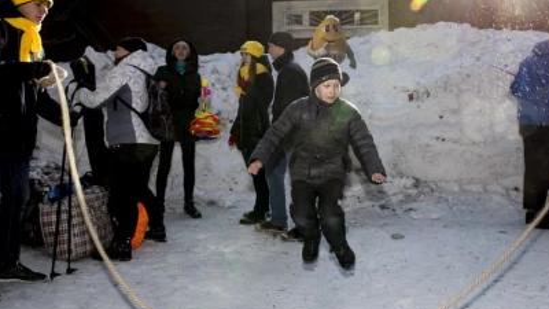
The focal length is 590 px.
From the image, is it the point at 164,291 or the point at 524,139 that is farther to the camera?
the point at 524,139

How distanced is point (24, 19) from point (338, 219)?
3073 millimetres

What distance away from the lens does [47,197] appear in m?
6.37

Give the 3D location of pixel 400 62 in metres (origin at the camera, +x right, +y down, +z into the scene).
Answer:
(2.79, -2.04, 13.00)

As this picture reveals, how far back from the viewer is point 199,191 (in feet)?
33.9

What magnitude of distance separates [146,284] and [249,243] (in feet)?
5.98

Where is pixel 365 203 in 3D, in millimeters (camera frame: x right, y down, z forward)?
(1455, 786, 9313)

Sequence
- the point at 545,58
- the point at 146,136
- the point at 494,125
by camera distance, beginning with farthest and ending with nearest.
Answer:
the point at 494,125 > the point at 545,58 > the point at 146,136

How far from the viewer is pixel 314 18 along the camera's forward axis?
1546cm

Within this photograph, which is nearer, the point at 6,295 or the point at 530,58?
the point at 6,295

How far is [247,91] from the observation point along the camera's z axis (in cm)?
756

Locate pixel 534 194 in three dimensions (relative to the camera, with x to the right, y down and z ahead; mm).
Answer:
(3405, 519, 7524)

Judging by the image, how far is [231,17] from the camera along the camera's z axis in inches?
615

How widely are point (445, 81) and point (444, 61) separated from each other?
120 cm

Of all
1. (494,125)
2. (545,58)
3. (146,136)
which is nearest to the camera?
(146,136)

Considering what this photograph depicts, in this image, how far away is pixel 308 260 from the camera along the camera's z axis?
16.5ft

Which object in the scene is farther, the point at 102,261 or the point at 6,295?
the point at 102,261

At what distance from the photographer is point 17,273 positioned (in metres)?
5.40

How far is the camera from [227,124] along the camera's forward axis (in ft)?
39.2

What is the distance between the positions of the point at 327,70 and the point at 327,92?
0.60 feet

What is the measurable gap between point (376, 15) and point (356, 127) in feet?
35.8

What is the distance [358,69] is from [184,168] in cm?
600

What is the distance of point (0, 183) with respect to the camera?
5028 millimetres
